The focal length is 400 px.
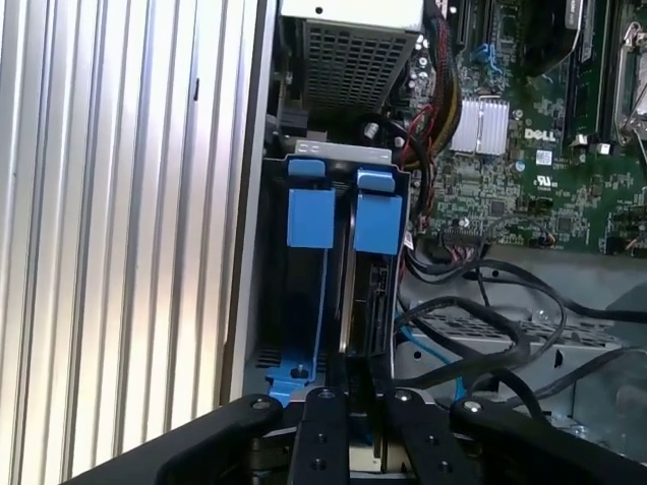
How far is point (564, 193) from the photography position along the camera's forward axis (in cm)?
33.2

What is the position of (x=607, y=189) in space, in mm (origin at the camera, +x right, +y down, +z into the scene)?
(238, -44, 335)

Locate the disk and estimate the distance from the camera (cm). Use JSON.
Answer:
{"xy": [376, 304], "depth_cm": 19.0}

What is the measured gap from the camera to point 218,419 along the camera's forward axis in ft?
0.315

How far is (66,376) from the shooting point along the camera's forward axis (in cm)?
32.0

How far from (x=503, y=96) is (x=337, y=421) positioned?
31.8 cm

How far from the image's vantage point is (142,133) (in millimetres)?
327

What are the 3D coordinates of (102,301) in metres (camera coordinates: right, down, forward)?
(-0.180, 0.048, 0.324)

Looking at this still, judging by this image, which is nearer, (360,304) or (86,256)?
(360,304)

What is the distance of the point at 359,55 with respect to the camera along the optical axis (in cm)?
20.2

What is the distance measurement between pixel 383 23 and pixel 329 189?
7.6cm

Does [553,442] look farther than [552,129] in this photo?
No

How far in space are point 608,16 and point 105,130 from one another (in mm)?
416

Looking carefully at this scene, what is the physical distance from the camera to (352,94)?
254 mm

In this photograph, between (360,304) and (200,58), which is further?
(200,58)

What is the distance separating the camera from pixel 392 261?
0.191m

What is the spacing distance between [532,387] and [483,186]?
158 millimetres

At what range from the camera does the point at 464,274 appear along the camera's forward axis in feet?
1.066
